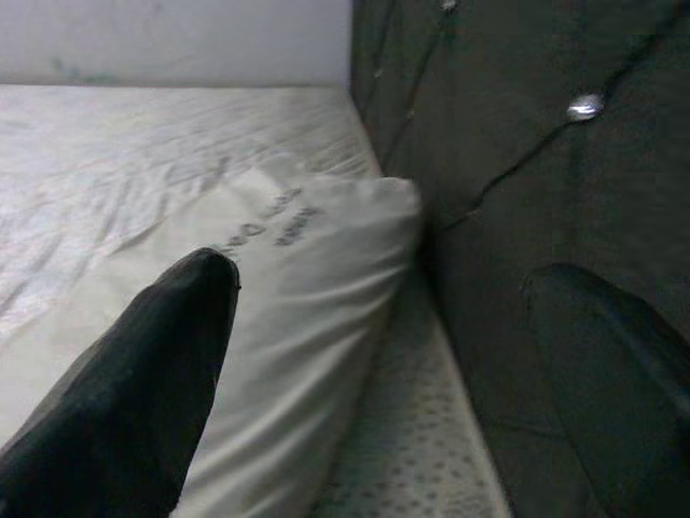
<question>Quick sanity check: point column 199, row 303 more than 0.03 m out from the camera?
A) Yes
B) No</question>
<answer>A) Yes</answer>
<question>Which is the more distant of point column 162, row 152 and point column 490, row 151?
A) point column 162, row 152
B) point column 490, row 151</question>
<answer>A) point column 162, row 152</answer>
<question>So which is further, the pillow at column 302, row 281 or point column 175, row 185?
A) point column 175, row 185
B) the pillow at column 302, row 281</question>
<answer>A) point column 175, row 185</answer>
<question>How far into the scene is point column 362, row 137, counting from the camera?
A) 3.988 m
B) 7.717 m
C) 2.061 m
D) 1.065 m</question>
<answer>D) 1.065 m</answer>
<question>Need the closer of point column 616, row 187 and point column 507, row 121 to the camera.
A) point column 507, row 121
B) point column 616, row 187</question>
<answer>B) point column 616, row 187</answer>
